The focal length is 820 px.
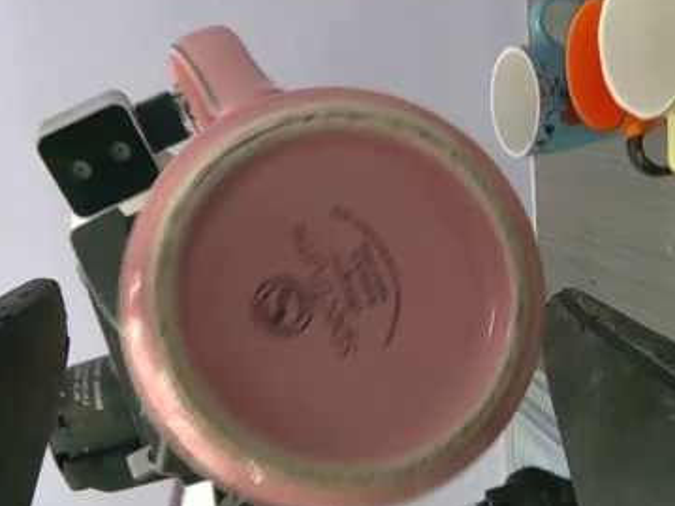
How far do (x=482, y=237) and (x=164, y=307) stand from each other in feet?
0.20

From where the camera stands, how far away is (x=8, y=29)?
75.4 cm

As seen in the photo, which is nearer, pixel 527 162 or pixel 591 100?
pixel 591 100

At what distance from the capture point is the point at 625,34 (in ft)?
1.45

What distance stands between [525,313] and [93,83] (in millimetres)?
704

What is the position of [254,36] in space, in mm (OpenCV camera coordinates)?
(-84, -219, 808)

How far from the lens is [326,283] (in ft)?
0.50

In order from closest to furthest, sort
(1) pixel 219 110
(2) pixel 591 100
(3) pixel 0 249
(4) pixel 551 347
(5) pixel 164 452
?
(4) pixel 551 347
(1) pixel 219 110
(5) pixel 164 452
(2) pixel 591 100
(3) pixel 0 249

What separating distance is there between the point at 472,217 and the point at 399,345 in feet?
0.09

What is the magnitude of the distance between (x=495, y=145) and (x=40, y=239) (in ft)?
1.59

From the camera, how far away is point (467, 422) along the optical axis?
0.512ft

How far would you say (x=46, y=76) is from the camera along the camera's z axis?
771 mm

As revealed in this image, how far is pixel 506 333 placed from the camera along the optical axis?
0.16 meters

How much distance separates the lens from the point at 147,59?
78.9cm

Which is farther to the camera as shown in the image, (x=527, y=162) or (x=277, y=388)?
(x=527, y=162)

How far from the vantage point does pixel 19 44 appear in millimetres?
759

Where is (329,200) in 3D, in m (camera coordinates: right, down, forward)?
(-0.002, -0.010, 0.151)

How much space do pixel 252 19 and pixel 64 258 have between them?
0.30m

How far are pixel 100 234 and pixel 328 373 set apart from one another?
18.1 cm

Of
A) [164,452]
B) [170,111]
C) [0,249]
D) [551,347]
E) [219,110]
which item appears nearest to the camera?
[551,347]

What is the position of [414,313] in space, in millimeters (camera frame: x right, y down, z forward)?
(14, 11, 155)

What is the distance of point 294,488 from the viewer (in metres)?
0.15

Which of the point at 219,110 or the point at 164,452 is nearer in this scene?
the point at 219,110
